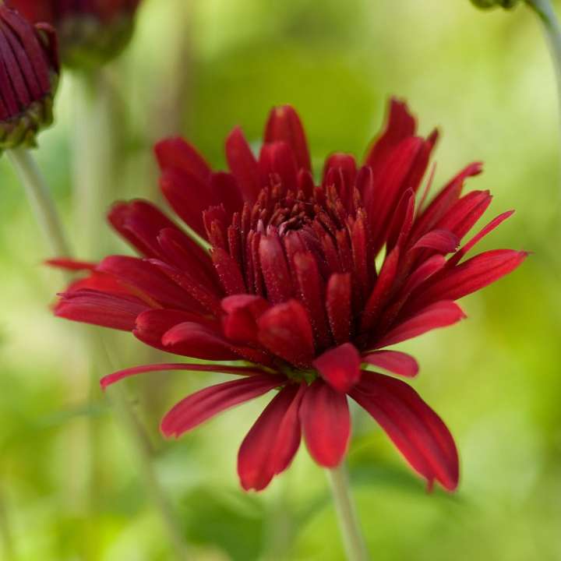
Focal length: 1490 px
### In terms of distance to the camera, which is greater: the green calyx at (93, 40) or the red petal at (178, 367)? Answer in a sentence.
The green calyx lies farther out.

